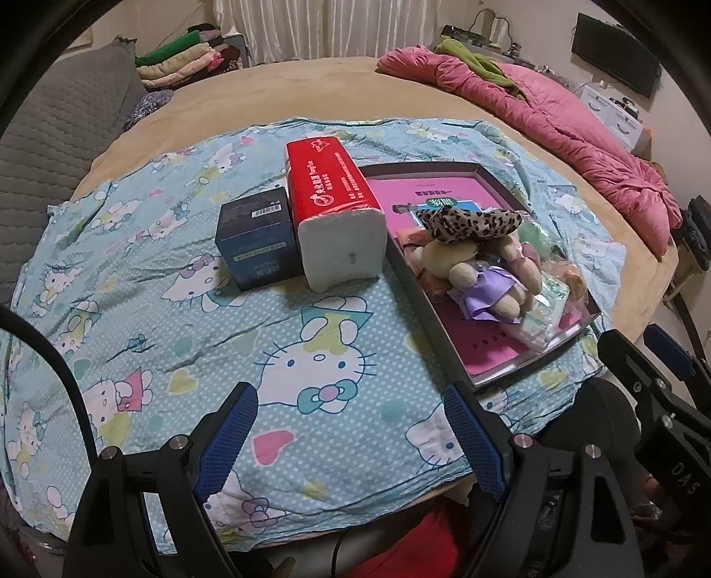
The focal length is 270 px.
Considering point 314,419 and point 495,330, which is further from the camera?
point 495,330

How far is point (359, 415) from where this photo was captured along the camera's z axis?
20.6 cm

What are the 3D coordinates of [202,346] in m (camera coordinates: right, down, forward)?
(-0.143, 0.034, 0.231)

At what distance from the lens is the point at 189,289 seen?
26.9cm

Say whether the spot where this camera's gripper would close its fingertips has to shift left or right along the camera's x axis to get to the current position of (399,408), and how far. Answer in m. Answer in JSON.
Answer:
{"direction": "right", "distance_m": 0.038}

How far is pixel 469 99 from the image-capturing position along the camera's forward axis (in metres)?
0.685

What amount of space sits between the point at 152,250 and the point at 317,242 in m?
0.258

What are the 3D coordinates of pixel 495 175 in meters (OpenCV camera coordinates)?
(0.263, -0.250, 0.408)

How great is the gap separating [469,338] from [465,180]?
0.938ft

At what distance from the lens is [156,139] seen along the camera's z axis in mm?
504

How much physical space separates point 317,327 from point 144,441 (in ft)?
0.677

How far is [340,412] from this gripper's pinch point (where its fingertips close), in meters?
0.090

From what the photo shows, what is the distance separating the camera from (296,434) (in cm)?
19.7

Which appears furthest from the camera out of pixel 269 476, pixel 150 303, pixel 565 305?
pixel 150 303

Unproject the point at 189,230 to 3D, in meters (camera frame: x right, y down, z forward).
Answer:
(-0.226, -0.110, 0.316)

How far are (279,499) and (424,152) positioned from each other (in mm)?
554

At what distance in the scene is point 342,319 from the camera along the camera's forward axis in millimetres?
258

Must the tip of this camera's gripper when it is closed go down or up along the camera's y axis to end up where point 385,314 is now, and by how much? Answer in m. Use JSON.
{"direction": "up", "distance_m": 0.031}

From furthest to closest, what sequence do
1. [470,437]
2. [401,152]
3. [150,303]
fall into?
[401,152], [150,303], [470,437]

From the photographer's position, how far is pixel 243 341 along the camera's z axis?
240 millimetres

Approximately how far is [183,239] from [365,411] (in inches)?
12.33

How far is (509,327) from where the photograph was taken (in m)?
0.233

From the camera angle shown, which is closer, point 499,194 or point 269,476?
point 269,476

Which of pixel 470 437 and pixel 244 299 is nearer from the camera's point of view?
pixel 470 437

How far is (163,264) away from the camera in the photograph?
0.936 ft

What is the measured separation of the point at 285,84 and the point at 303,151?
0.805 m

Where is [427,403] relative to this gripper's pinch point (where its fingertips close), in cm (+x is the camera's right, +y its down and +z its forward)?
(6.2, 4.2, 8.2)
